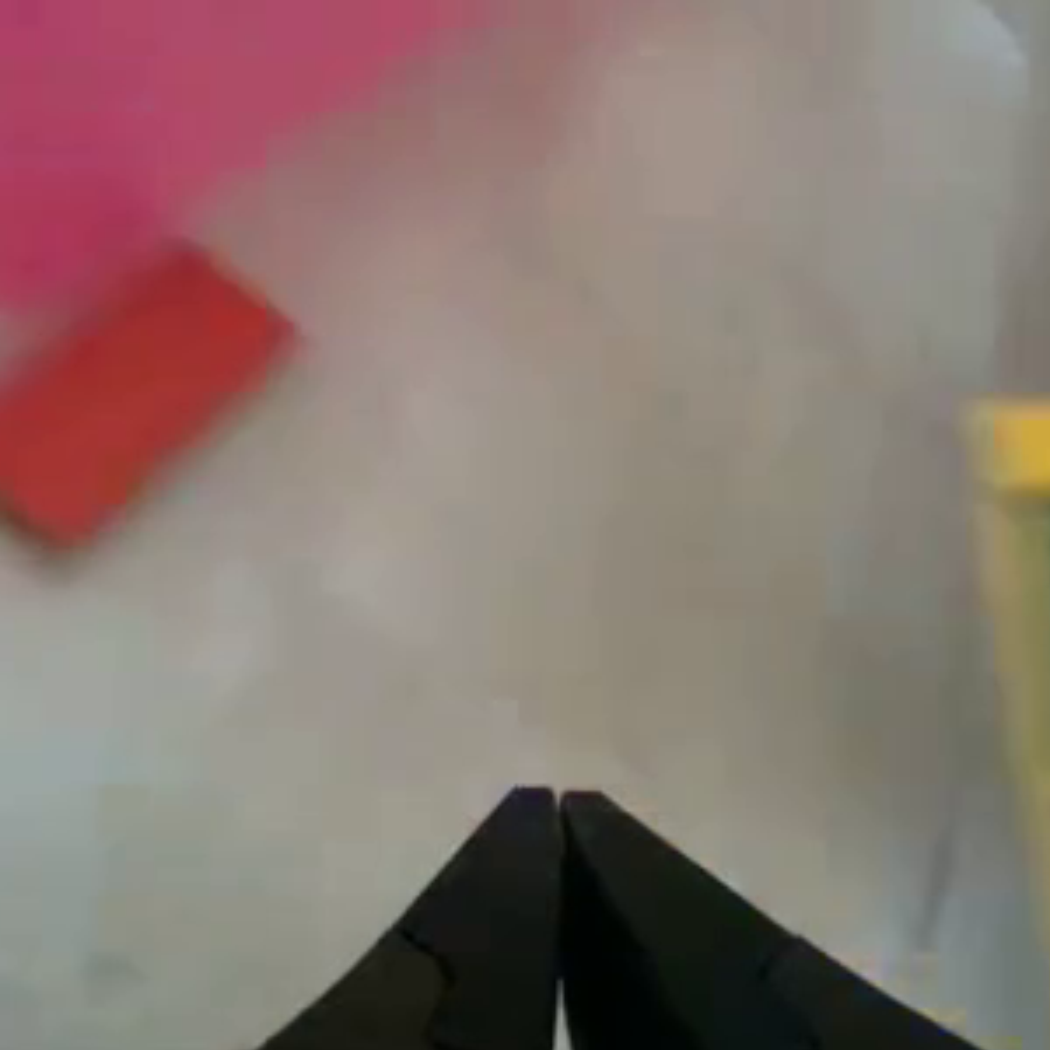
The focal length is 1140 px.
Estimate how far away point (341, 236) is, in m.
0.175
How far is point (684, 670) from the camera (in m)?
0.169
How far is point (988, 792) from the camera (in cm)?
18.6
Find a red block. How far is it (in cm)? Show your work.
Pixel: (110, 393)
Edges: (53, 329), (174, 460)
Size in pixels = sqrt((174 - 53)**2 + (460 - 329)**2) = 178 px
Real size ~ 2.4 cm
Distance from the camera = focal length * real size / size in pixels = 1140 * 2.4 / 178 = 15.4 cm
